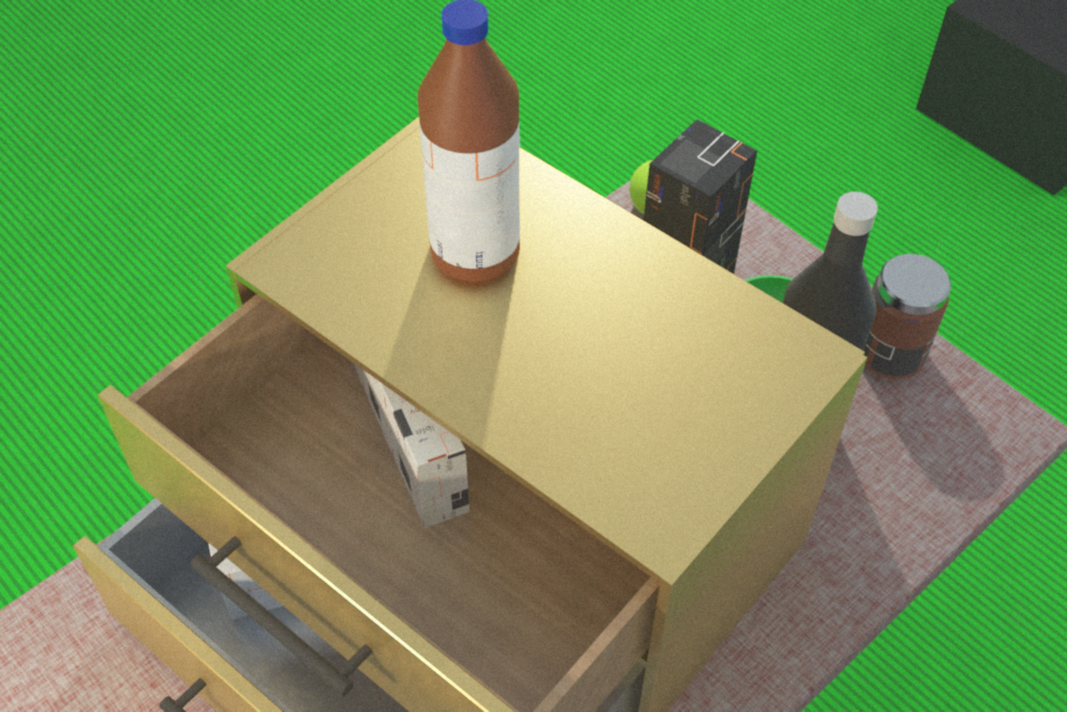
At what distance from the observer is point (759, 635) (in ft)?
3.694

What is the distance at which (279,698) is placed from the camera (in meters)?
1.079

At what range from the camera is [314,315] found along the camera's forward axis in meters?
0.990

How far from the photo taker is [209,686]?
1.021 meters

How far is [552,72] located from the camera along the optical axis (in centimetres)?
249.8

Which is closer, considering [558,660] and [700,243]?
[558,660]

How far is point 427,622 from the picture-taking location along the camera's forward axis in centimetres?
97.8

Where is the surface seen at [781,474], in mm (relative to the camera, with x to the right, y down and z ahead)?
(176, 84, 946)

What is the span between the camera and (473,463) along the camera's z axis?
1.062 meters

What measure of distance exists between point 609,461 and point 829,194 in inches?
59.48

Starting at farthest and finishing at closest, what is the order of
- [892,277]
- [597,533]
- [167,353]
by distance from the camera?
[167,353], [892,277], [597,533]

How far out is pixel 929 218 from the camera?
2275mm

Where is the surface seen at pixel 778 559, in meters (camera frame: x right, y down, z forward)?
(0.206, 0.171, 1.119)

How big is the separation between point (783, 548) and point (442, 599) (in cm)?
30.3

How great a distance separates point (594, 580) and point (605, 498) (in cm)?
12.7

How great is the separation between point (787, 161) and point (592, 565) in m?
1.497

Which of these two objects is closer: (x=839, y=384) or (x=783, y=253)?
(x=839, y=384)

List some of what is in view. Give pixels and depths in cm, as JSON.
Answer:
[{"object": "bottle", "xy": [470, 150], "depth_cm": 90.3}]
